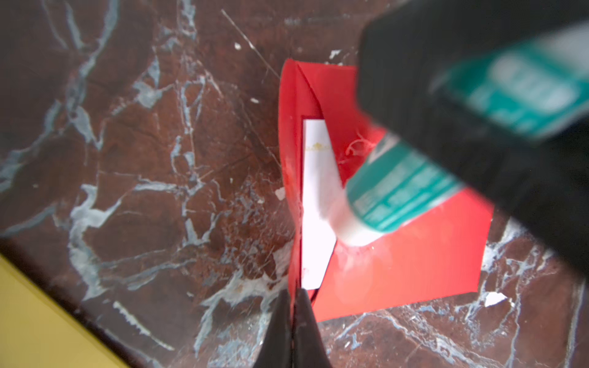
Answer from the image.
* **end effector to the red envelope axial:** 1.8 centimetres
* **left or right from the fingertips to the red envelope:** right
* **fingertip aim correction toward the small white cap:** 2.3 centimetres to the right, then 3.8 centimetres up
